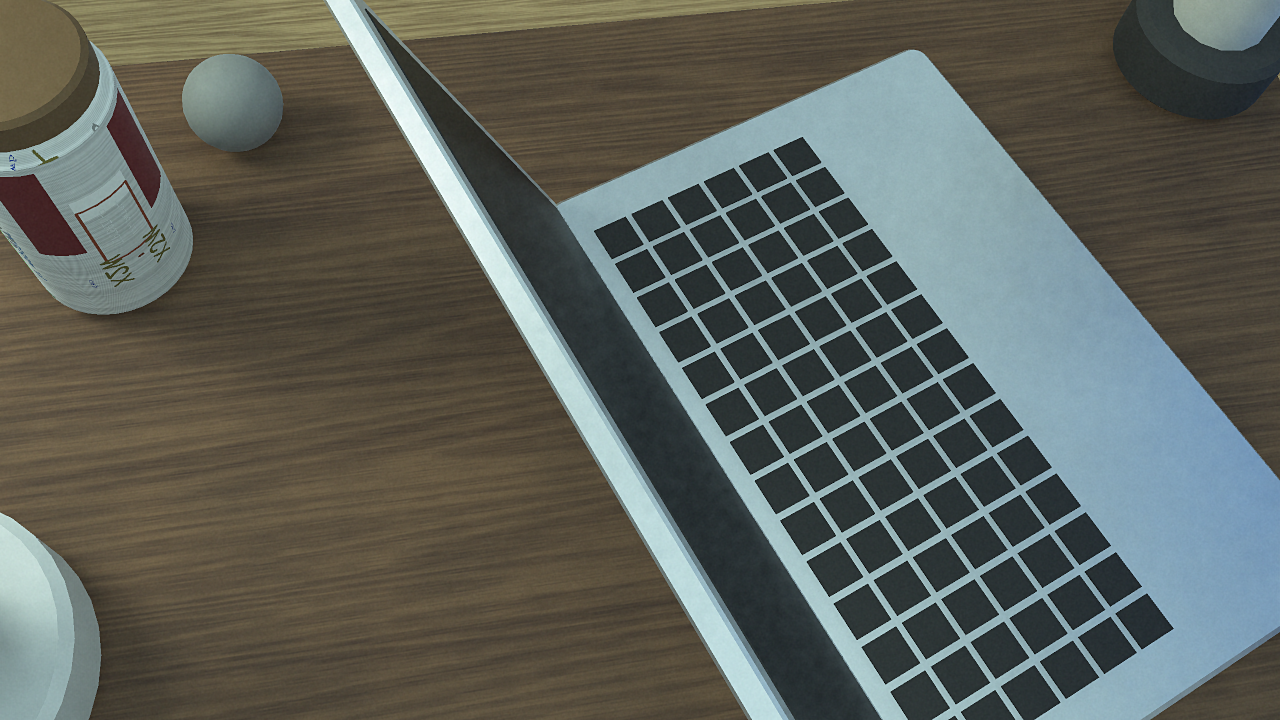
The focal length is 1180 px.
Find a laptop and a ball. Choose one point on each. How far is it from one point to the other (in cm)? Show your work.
Laptop: pixel (873, 406), depth ≈ 49.3 cm
Ball: pixel (232, 102), depth ≈ 50.9 cm
Offset across the image ≈ 30.2 cm
Depth offset = 50.9 - 49.3 = 1.6 cm
Distance = √(offset across the image² + depth offset²) = √(30.2² + 1.6²) = 30.2 cm
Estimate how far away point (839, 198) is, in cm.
53.9
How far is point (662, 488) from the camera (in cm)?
30.4
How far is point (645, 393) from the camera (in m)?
0.40
